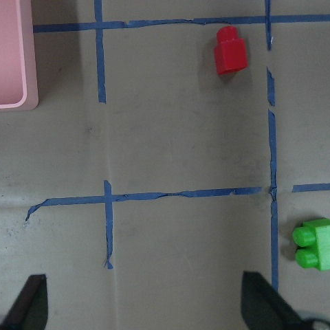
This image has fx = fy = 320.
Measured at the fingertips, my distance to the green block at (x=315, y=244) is 38.1 centimetres.
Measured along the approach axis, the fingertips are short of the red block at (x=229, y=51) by 27.0 centimetres.
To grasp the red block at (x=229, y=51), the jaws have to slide right.
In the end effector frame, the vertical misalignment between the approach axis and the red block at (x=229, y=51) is 18.2 centimetres up.
